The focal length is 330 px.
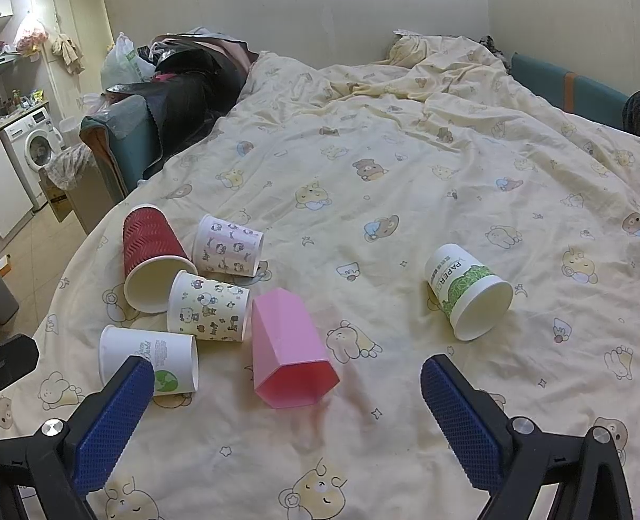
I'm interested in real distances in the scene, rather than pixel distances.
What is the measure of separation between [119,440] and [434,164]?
593mm

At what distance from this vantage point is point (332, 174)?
0.553 metres

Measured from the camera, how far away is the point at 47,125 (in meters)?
1.863

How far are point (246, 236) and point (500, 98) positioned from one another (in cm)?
98.9

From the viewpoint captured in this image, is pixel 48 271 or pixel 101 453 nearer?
pixel 101 453

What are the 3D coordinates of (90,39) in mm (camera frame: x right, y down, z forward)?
(-2225, -2268, 2070)

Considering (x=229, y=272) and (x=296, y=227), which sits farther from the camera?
(x=296, y=227)

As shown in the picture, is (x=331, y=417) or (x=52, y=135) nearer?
(x=331, y=417)

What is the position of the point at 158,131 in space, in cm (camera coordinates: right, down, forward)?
(-35.9, -29.6, 62.9)

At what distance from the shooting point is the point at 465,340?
0.291 meters

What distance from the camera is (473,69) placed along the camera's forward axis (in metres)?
0.970

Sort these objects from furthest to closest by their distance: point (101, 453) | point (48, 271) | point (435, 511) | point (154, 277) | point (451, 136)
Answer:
1. point (48, 271)
2. point (451, 136)
3. point (154, 277)
4. point (435, 511)
5. point (101, 453)

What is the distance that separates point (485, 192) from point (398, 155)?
0.196 meters

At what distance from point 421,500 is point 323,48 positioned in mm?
1749

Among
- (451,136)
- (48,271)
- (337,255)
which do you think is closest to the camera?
(337,255)

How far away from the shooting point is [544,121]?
665mm

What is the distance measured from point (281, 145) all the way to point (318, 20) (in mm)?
1163

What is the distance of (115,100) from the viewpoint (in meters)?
0.719

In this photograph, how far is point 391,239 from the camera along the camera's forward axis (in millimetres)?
403

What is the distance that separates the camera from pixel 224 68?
103.0 centimetres

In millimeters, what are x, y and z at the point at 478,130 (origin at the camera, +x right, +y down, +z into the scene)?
(405, -322, 701)

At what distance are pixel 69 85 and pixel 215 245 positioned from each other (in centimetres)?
316.7

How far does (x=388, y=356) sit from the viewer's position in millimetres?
286
